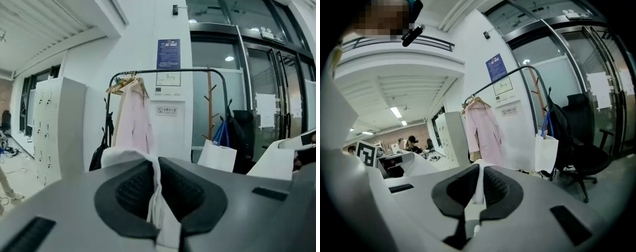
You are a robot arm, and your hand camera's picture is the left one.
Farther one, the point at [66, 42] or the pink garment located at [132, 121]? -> point at [66, 42]
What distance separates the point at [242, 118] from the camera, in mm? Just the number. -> 1179
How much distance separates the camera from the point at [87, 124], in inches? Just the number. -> 56.9
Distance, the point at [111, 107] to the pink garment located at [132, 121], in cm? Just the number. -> 80.9
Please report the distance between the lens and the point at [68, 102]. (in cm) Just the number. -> 112.8
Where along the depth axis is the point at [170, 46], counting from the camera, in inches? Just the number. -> 44.4
